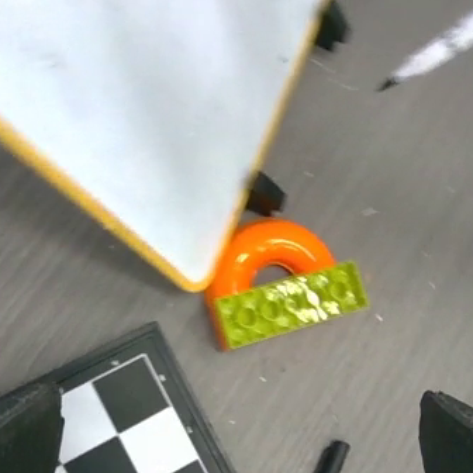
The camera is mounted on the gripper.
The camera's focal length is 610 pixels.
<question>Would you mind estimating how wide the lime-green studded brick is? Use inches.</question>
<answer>1.3 inches</answer>
